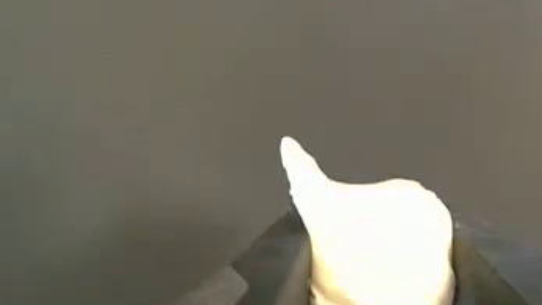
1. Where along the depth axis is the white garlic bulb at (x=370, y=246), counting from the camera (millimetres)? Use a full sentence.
The white garlic bulb at (x=370, y=246) lies at roughly 81 millimeters from the camera.
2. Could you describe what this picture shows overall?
A very bright, overexposed whitish object with a rounded body and a narrow pointed tip sits at the lower part of the view, apparently between dark gripper fingers. Behind it is a plain, dull grey-brown background with nothing else distinct on it.
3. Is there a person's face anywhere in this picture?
No, there isn't.
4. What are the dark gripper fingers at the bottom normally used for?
Grasping and holding objects.
